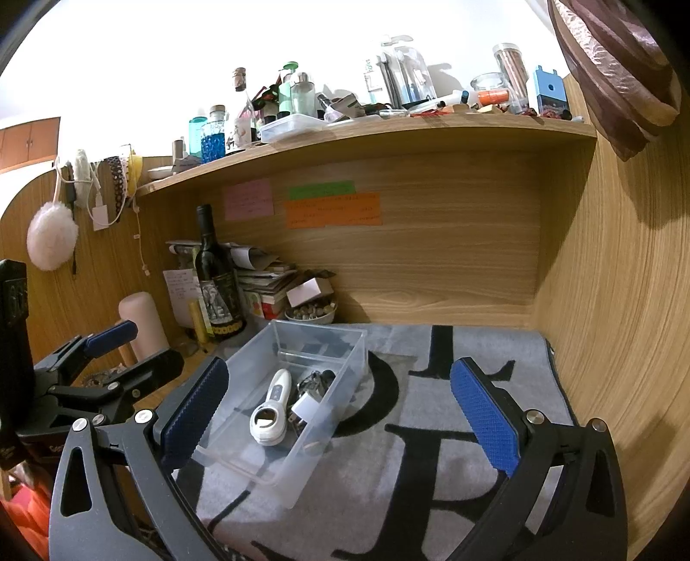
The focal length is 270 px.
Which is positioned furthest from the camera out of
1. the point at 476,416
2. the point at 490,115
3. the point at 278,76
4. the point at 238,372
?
the point at 278,76

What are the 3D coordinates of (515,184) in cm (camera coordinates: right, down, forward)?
(32.2, -18.7, 38.2)

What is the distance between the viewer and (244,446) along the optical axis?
270 mm

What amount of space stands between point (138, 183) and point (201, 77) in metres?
0.397

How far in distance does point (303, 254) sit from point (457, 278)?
33.2 centimetres

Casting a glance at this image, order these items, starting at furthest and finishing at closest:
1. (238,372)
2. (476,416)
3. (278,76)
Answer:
(278,76)
(238,372)
(476,416)

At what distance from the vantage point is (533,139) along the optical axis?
9.12 inches

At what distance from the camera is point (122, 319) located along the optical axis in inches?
15.32

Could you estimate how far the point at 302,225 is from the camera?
0.559 m

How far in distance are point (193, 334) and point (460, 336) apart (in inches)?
23.33

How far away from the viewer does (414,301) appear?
53.3 cm

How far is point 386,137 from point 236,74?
281 mm

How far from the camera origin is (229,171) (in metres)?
0.377

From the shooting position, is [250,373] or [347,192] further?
[347,192]

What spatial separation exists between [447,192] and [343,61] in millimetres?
352

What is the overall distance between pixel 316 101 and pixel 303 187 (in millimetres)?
193

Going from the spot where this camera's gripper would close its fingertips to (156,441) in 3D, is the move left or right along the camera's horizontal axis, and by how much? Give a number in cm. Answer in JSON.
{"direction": "left", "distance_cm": 5.5}

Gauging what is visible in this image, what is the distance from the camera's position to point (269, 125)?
267 millimetres

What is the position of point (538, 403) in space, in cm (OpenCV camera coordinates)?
(27.2, 15.9, 25.9)

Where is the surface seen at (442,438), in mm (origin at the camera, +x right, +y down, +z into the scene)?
(122, 179, 259)

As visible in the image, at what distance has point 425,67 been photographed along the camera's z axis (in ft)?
1.092

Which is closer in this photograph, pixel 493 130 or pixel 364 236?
pixel 493 130

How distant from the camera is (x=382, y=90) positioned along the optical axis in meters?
0.370

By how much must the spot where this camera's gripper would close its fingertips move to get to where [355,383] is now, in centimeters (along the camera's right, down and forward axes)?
(2.3, 10.2, 23.0)

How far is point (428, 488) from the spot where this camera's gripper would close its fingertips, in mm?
202

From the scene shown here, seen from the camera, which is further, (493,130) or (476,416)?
(493,130)

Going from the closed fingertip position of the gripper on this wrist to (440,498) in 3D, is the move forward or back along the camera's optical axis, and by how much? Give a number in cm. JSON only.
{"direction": "forward", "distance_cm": 5.5}
